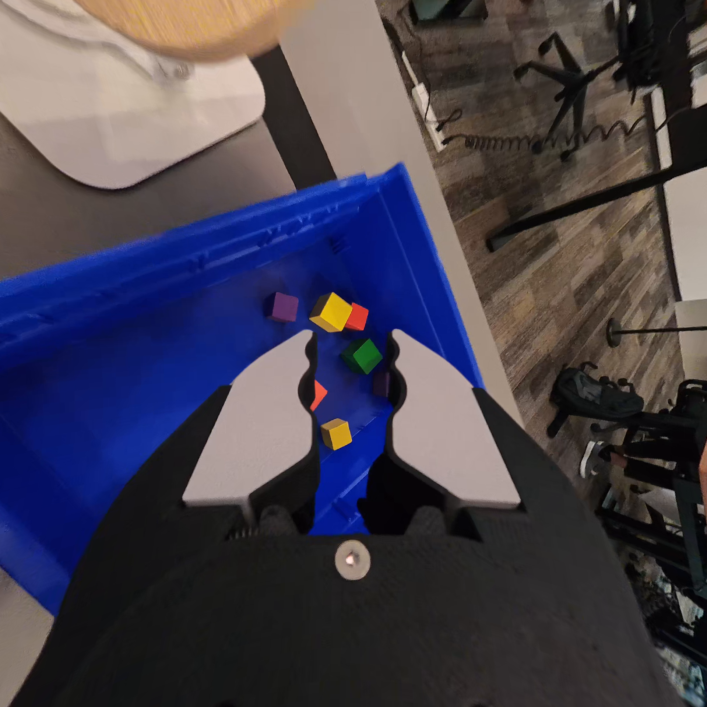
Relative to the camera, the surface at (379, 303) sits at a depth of 11.2 in.
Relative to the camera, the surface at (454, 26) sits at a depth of 56.0 in.
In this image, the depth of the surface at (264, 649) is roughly 1.6 in.
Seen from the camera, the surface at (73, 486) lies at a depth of 7.5 in.
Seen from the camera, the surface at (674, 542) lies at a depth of 77.7 in.
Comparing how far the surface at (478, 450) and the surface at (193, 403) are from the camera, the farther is the surface at (193, 403).
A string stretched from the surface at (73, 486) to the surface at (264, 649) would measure 9.0 in.
